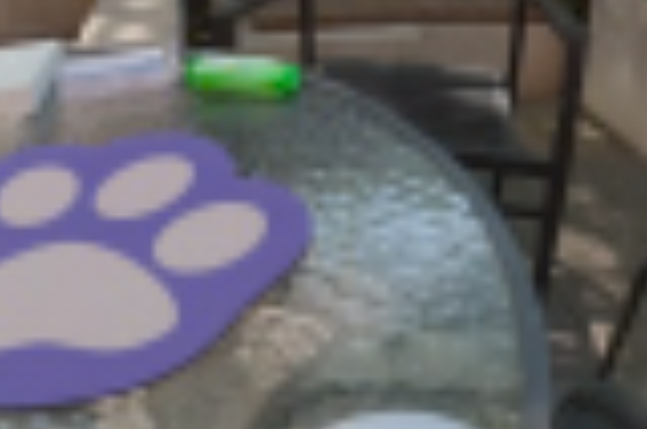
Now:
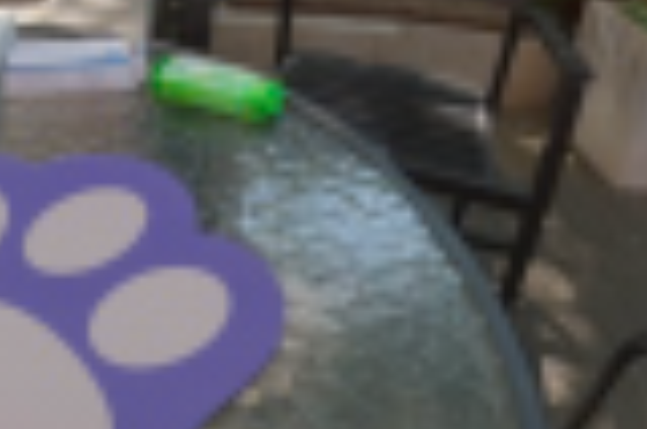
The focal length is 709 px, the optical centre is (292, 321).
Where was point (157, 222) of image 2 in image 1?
[203, 174]
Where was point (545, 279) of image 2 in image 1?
[585, 247]
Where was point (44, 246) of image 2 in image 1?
[111, 202]
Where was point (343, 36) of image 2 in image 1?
[366, 44]
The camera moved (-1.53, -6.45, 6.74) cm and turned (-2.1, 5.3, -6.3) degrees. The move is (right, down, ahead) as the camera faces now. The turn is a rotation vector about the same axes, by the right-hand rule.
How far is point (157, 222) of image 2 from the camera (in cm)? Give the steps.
Same point in image 1: (203, 174)
Lens distortion: small
Without the rotation = (203, 174) rotated by (2.1, -5.3, 6.3) degrees = (153, 131)
Shift in y = 131 - 222 = -91 px
Pixels from centre = 131 - 321 = -190 px
Depth = (focal length · move down - pixels from centre · move ahead) / shift = (709 · (-6.45) - (-190) · 6.74) / (-91) = (-4573.05 - (-1280.6)) / (-91) = -3292.45 / (-91) = 36.2 cm
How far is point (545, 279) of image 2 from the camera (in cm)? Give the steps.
Same point in image 1: (585, 247)
Lens distortion: too large to triangulate
Estimated depth ≈ 161.9 cm
